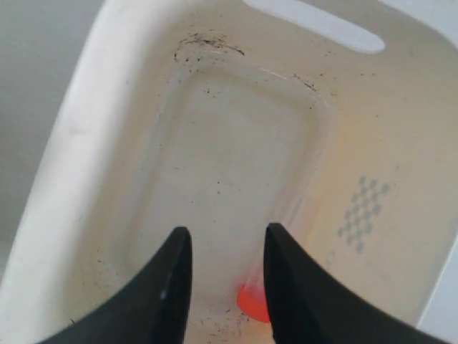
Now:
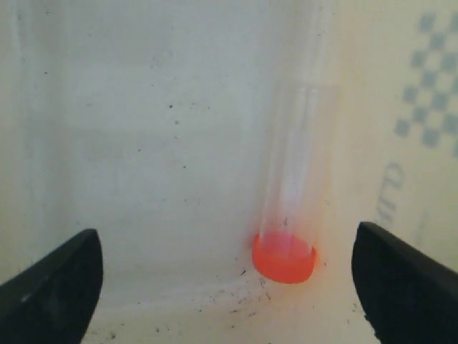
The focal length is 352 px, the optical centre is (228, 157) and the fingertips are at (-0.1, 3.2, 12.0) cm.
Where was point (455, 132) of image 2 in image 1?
[359, 239]
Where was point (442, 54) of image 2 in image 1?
[364, 197]
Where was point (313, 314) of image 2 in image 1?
out of view
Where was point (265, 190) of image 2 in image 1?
[257, 254]
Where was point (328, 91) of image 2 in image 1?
[312, 202]
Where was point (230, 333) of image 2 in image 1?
out of view
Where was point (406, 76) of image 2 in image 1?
[348, 205]
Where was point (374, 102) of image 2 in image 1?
[332, 215]
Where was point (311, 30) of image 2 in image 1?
[311, 164]
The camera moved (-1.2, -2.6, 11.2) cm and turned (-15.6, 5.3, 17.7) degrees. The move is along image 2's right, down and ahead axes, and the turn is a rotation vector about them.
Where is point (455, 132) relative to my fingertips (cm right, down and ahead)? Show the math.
Same point in image 1: (359, 239)
Lens distortion: small
With the camera's turn undone = (359, 239) rotated by (15.6, -5.3, -17.7) degrees = (326, 105)
Parallax in x = 326 - 455 = -129 px
Pixels from centre = 326 - 228 = 98 px
Depth = (focal length · move right - pixels from centre · move ahead) / parallax = (352 · (-1.2) - 98 · 11.2) / (-129) = (-422.4 - 1097.6) / (-129) = -1520 / (-129) = 11.8 cm
Right of the camera = (x - centre x) · depth / focal length = (455 - 228) · 11.8 / 352 = 7.6 cm
Down from the camera = (y - centre y) · depth / focal length = (132 - 157) · 11.8 / 352 = -0.8 cm
From the fingertips = (right, down, depth) - fingertips = (7.6, -0.8, 11.8) - (-0.1, 3.2, 12.0) = (7.7, -4.0, -0.2) cm
Would closing now pinch that exact spot? no
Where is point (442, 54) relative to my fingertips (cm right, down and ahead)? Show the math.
Same point in image 1: (364, 197)
Lens distortion: small
With the camera's turn undone = (364, 197) rotated by (15.6, -5.3, -17.7) degrees = (321, 64)
Parallax in x = 321 - 442 = -121 px
Pixels from centre = 321 - 228 = 93 px
Depth = (focal length · move right - pixels from centre · move ahead) / parallax = (352 · (-1.2) - 93 · 11.2) / (-121) = (-422.4 - 1041.6) / (-121) = -1464 / (-121) = 12.1 cm
Right of the camera = (x - centre x) · depth / focal length = (442 - 228) · 12.1 / 352 = 7.4 cm
Down from the camera = (y - centre y) · depth / focal length = (54 - 157) · 12.1 / 352 = -3.5 cm
From the fingertips = (right, down, depth) - fingertips = (7.4, -3.5, 12.1) - (-0.1, 3.2, 12.0) = (7.5, -6.7, 0.1) cm
Would closing now pinch that exact spot? no
